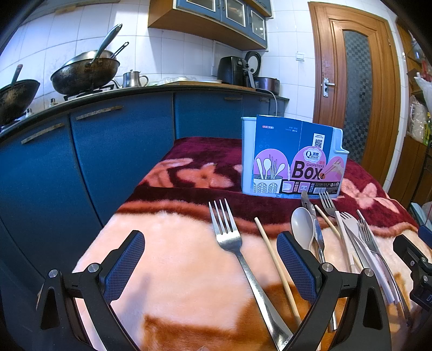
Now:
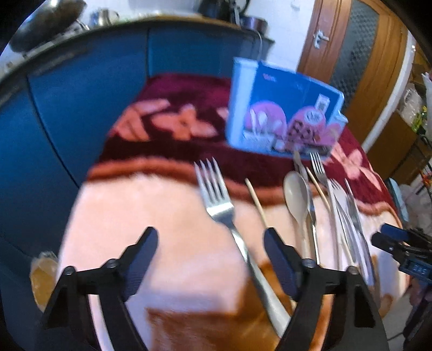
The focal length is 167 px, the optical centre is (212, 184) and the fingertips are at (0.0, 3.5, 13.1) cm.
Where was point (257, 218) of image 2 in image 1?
[264, 247]
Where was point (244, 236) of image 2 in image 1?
[250, 262]
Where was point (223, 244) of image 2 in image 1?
[229, 268]
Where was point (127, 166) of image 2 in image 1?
[152, 204]
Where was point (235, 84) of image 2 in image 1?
[243, 138]
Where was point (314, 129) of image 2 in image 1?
[315, 166]
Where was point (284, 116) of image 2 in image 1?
[286, 159]
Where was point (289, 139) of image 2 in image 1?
[294, 180]
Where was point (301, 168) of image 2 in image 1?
[309, 205]
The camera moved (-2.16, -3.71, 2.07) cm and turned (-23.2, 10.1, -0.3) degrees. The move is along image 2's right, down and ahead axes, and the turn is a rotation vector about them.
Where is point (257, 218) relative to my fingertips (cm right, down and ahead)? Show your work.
Same point in image 1: (264, 247)
Lens distortion: too large to triangulate
Depth by eye: about 16.0 cm
Right of the camera: about 4.6 cm
Down from the camera: about 3.3 cm
Offset = (right, down, depth) - fingertips = (4.6, 3.3, 16.0) - (0.0, 3.5, 13.1) = (4.6, -0.2, 2.9) cm
Is that point where the fingertips would close? no
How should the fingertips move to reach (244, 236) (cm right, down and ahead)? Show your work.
Same point in image 1: (250, 262)
Lens distortion: too large to triangulate
Depth by eye: about 14.7 cm
Right of the camera: about 3.0 cm
Down from the camera: about 4.8 cm
Offset = (right, down, depth) - fingertips = (3.0, 4.8, 14.7) - (0.0, 3.5, 13.1) = (3.0, 1.3, 1.6) cm
Is that point where the fingertips would close? maybe
